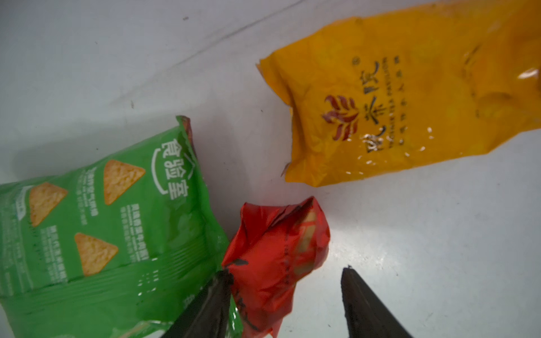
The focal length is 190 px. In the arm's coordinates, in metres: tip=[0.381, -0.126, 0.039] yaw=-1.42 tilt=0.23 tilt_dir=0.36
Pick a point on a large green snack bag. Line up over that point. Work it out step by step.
Large green snack bag: pixel (113, 248)
Spot straight below the gripper: (276, 275)
Error right in the image ≈ -0.068 m
Error up in the image ≈ 0.023 m
Image right, in the arm's axes = (cos(yaw), sin(yaw)) = (cos(-1.42), sin(-1.42)) = (0.150, -0.989)
Image up, in the arm's axes = (-sin(yaw), cos(yaw)) = (0.989, 0.150)
Move = error right · image right + error up · image up = -0.068 · (0.150, -0.989) + 0.023 · (0.989, 0.150) = (0.013, 0.071) m
New position = tip + move = (0.381, -0.126) + (0.013, 0.071) = (0.394, -0.055) m
Length of the move = √(0.013² + 0.071²) = 0.072 m
Lined up before the move (within 0.02 m)? 0.072 ≥ 0.02, so no
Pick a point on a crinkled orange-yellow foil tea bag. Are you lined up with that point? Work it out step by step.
Crinkled orange-yellow foil tea bag: pixel (408, 88)
Spot straight below the gripper: (276, 275)
Error right in the image ≈ 0.044 m
Error up in the image ≈ 0.081 m
Image right, in the arm's axes = (cos(yaw), sin(yaw)) = (cos(-1.42), sin(-1.42)) = (0.150, -0.989)
Image up, in the arm's axes = (-sin(yaw), cos(yaw)) = (0.989, 0.150)
Move = error right · image right + error up · image up = 0.044 · (0.150, -0.989) + 0.081 · (0.989, 0.150) = (0.087, -0.031) m
New position = tip + move = (0.381, -0.126) + (0.087, -0.031) = (0.468, -0.157) m
Length of the move = √(0.087² + (-0.031)²) = 0.092 m
Lined up (within 0.02 m)? 0.092 ≥ 0.02, so no
